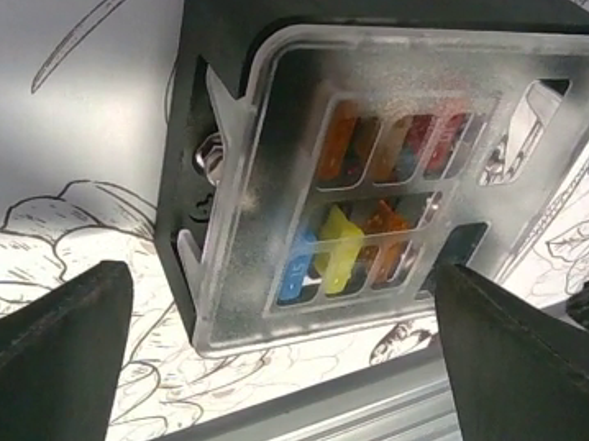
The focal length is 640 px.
How far are the tips of the gripper jaws from the blue fuse? Use millimetres.
Answer:
12 millimetres
